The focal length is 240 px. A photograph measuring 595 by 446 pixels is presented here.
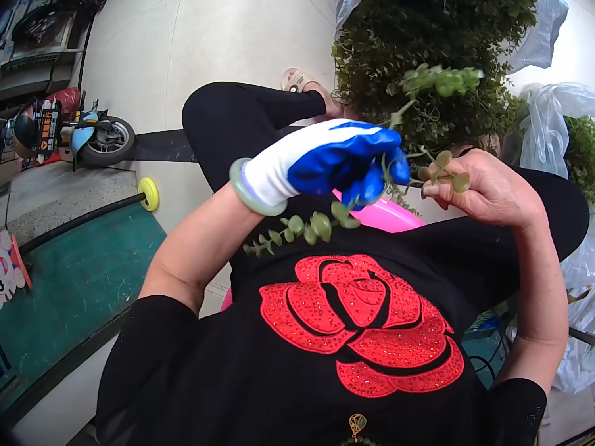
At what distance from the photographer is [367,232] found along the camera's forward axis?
0.334m

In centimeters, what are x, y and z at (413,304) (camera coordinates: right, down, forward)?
(11.4, 8.3, 21.3)

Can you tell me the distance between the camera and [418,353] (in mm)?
163

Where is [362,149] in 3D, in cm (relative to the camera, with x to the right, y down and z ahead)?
(5.2, -6.0, 18.8)

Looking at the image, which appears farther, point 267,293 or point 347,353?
point 267,293

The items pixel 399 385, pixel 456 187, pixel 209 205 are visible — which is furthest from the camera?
pixel 209 205

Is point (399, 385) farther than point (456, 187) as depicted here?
No

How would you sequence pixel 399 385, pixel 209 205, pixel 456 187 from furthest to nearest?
pixel 209 205 > pixel 456 187 > pixel 399 385

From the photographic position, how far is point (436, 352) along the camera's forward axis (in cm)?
16.2

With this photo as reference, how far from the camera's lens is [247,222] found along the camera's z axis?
26.3 cm

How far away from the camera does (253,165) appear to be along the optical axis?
23.2cm

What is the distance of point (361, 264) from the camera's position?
265mm

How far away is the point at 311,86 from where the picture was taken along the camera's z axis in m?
0.602

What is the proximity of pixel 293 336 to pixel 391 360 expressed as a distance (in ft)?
0.272

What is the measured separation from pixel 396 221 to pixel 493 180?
286mm

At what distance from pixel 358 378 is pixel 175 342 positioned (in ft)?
6.029

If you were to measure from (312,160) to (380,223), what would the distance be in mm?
275

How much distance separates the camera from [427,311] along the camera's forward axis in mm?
211

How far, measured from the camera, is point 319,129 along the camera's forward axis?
8.04 inches

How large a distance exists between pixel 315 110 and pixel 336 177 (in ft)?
1.234

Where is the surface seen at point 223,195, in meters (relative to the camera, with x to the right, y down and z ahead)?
(-0.077, -0.029, 0.245)

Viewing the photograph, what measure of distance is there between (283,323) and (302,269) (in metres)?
0.102
